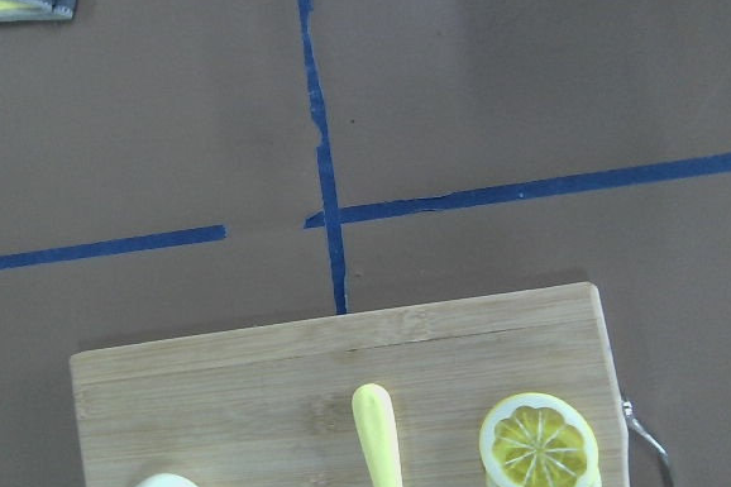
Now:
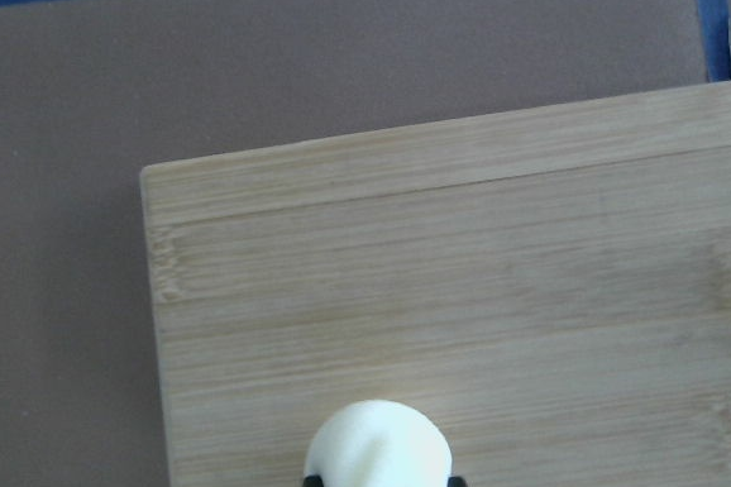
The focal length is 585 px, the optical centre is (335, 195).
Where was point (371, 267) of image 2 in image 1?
[163, 407]
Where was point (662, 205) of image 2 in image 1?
[288, 382]
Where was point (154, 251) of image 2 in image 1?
[75, 396]
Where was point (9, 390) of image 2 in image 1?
[29, 450]
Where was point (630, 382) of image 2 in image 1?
[274, 466]
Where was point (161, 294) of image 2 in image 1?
[79, 415]
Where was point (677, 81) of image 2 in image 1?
[318, 309]
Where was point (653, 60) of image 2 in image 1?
[307, 297]
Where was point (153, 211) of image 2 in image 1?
[75, 378]
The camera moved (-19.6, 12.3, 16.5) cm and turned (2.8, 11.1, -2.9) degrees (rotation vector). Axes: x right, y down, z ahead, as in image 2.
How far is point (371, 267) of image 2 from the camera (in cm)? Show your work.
Same point in image 1: (163, 407)
Lens distortion: small
Corrected for the turn = (163, 407) rotated by (-2.8, -11.1, 2.9) degrees = (13, 447)
Disparity in x = 13 - 371 = -358 px
Pixels from centre = 13 - 335 = -322 px
Depth = (focal length * move right - pixels from centre * move ahead) / disparity = (585 * (-19.6) - (-322) * 16.5) / (-358) = (-11466 - (-5313)) / (-358) = -6153 / (-358) = 17.2 cm
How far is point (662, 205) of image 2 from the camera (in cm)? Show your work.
Same point in image 1: (288, 382)
Lens distortion: small
Corrected for the turn = (288, 382) rotated by (-2.8, -11.1, 2.9) degrees = (158, 416)
Disparity in x = 158 - 662 = -504 px
Pixels from centre = 158 - 335 = -177 px
Depth = (focal length * move right - pixels from centre * move ahead) / disparity = (585 * (-19.6) - (-177) * 16.5) / (-504) = (-11466 - (-2920.5)) / (-504) = -8545.5 / (-504) = 17.0 cm
